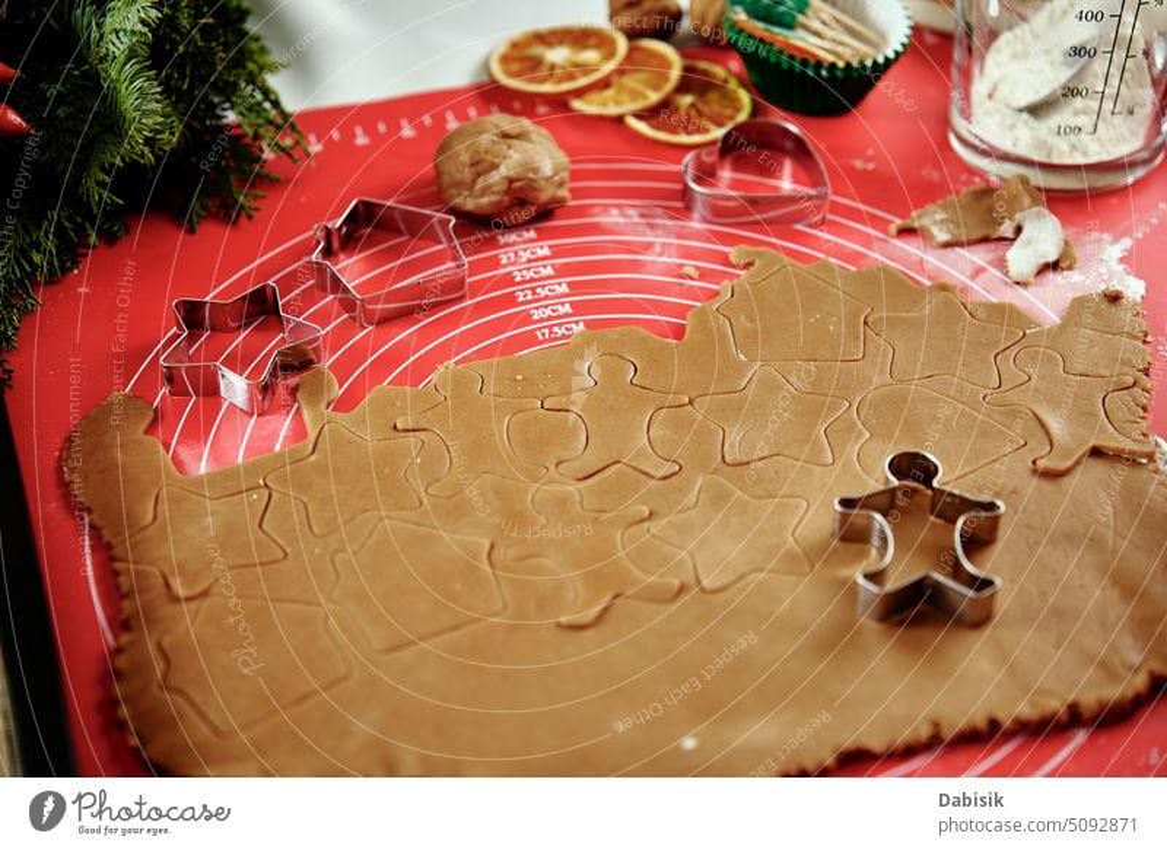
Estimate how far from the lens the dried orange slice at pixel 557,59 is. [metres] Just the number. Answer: 0.85
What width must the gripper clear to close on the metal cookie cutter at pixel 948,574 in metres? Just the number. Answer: 0.05
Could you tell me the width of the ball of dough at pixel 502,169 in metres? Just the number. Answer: 0.05
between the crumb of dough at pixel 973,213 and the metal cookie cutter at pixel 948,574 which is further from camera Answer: crumb of dough
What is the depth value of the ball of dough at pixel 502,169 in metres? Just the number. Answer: 0.76
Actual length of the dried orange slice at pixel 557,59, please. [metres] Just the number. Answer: 0.06
